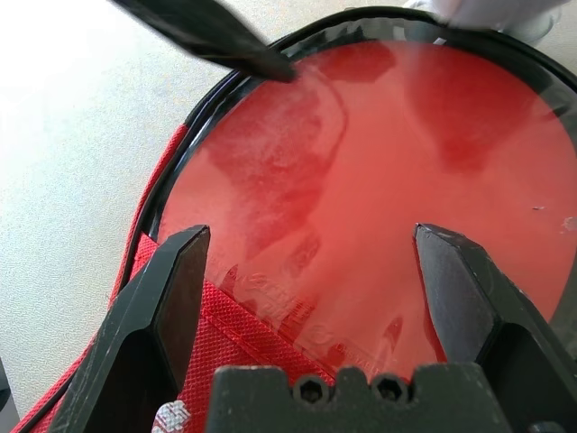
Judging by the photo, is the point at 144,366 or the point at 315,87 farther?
the point at 315,87

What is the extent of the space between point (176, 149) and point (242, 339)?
0.297 ft

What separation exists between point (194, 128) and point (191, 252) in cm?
8.3

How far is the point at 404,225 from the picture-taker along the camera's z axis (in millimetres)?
134

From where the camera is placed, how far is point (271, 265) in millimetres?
136

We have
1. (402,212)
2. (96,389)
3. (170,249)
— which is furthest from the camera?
(402,212)

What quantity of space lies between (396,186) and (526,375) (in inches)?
3.25

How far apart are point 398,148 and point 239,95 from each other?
79 millimetres

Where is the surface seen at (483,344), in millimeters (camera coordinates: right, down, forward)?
(46, 29, 80)

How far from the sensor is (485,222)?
0.128 meters

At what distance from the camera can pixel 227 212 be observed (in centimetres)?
14.9

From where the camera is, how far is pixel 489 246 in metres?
0.125

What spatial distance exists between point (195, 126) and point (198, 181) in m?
0.030

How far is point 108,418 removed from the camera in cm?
6.3

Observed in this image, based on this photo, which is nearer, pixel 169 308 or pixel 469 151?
pixel 169 308

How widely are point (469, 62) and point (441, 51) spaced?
0.046 feet

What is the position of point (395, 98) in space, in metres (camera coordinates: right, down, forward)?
(0.051, -0.054, 0.162)

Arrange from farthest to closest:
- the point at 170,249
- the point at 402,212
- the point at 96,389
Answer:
the point at 402,212, the point at 170,249, the point at 96,389

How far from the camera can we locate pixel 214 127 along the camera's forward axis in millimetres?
166

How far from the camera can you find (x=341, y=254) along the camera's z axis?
0.438 feet

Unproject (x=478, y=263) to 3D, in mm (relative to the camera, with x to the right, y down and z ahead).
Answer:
(51, 13, 93)

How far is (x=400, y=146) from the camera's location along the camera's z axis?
149mm

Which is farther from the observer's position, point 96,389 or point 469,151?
point 469,151
